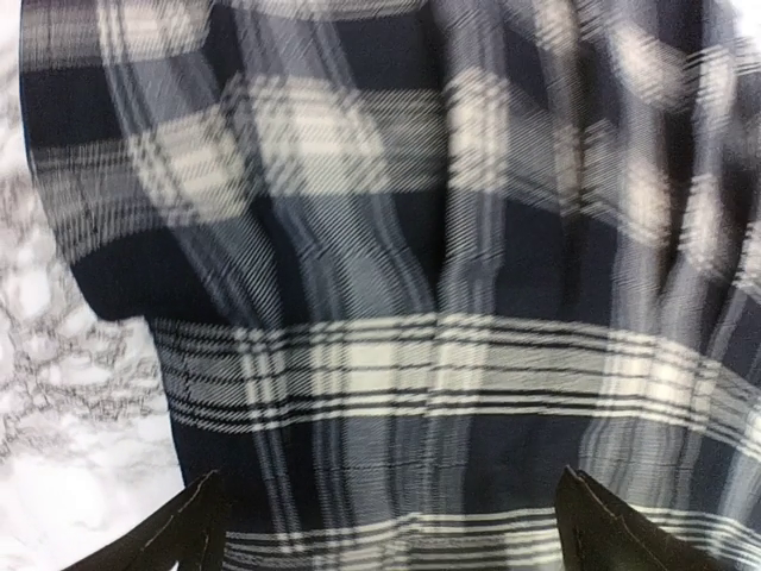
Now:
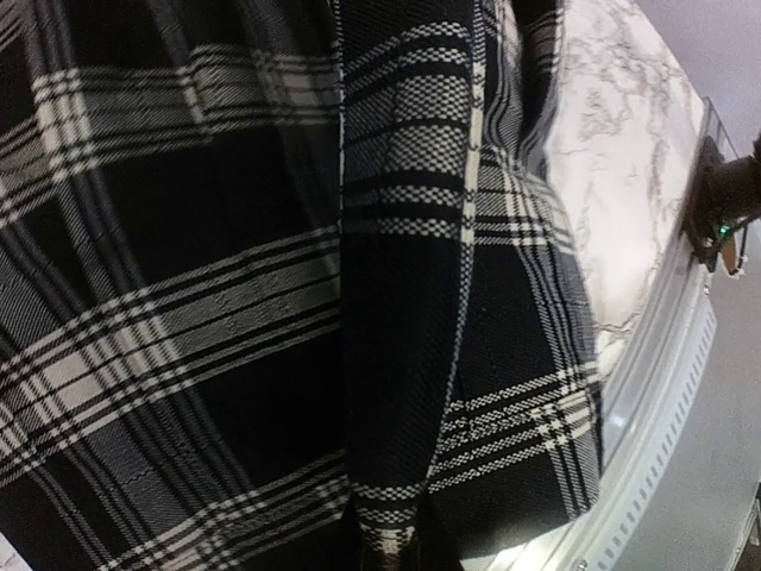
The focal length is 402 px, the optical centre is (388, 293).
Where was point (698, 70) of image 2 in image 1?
out of view
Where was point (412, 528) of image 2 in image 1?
on the gripper
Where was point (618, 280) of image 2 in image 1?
out of view
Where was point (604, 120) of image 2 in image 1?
out of view
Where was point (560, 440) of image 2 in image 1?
out of view
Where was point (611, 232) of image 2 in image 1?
out of view
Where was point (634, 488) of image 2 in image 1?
out of view
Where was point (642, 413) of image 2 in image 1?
out of view
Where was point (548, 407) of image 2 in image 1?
out of view
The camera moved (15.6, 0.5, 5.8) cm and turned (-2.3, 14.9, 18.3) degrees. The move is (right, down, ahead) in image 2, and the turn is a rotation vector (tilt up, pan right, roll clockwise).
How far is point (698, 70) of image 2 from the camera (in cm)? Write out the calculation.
Match in image 1: out of view, so can't triangulate
Depth by eye ~ 38.2 cm
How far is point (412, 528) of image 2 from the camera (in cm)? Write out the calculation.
Match in image 1: it moves with the camera, so can't triangulate
Depth by eye ~ 7.2 cm
